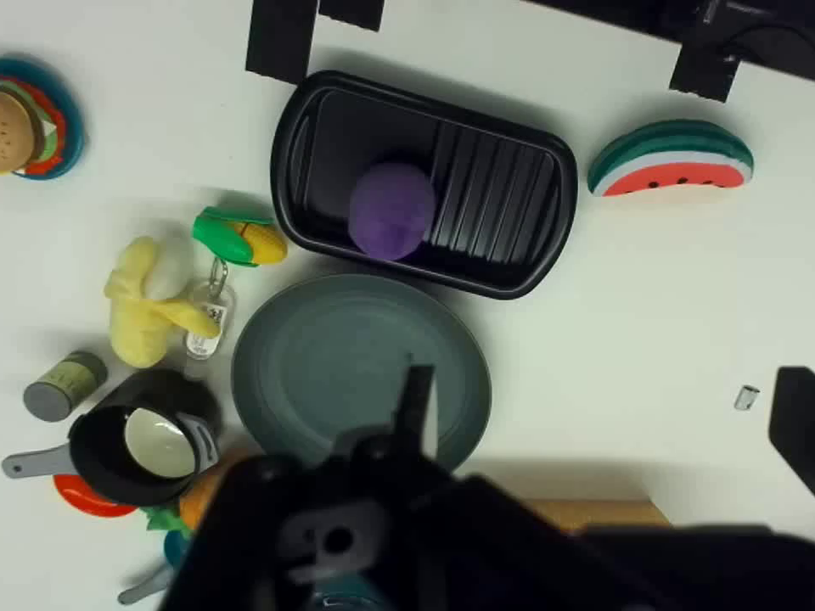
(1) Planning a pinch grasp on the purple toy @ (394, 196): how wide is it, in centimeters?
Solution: 6.8
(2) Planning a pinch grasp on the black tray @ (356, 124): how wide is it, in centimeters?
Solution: 14.8
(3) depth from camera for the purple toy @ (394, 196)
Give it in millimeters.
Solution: 500
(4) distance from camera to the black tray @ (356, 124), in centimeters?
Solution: 52.4
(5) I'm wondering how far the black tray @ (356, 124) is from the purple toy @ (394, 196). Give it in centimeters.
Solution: 7.8
